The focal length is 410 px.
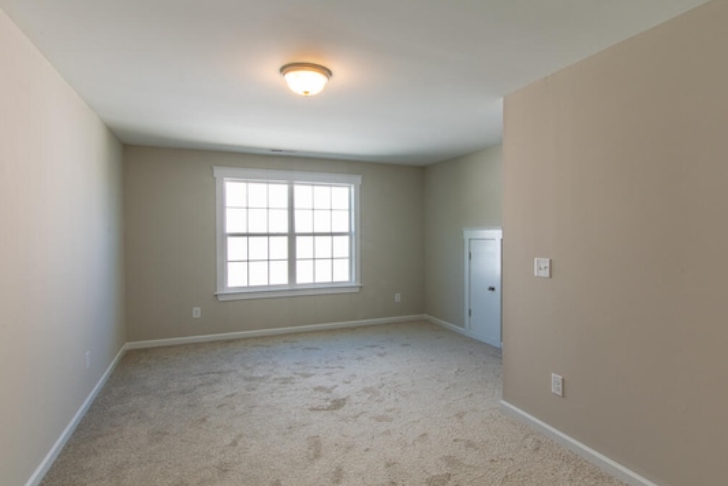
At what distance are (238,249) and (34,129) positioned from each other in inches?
125

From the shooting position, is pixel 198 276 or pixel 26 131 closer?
pixel 26 131

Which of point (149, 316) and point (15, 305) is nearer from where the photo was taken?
point (15, 305)

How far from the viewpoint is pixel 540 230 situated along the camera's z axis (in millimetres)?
2721

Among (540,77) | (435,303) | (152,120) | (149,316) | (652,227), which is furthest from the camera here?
(435,303)

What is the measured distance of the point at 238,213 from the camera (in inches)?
212

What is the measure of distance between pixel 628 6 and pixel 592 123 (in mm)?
662

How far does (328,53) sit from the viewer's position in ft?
7.78

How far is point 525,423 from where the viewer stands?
113 inches

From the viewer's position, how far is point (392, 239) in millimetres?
6141

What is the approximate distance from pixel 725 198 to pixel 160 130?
447cm

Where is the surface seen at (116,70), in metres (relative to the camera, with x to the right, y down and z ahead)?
(-1.58, -1.11, 2.65)

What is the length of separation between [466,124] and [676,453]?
9.65 feet

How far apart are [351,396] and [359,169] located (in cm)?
341

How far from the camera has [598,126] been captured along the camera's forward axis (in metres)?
2.30

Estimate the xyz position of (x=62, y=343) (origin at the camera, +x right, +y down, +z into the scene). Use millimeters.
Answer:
(-1919, 637, 2687)

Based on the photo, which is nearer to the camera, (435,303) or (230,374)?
(230,374)

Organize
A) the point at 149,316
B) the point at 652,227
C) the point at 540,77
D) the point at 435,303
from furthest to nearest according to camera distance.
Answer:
the point at 435,303
the point at 149,316
the point at 540,77
the point at 652,227

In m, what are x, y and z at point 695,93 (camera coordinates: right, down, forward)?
(1.54, -0.69, 1.84)

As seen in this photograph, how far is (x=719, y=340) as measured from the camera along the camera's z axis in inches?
69.9

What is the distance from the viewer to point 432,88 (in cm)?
292

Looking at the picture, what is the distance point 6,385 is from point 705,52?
11.6 feet

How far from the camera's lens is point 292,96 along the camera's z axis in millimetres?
3163
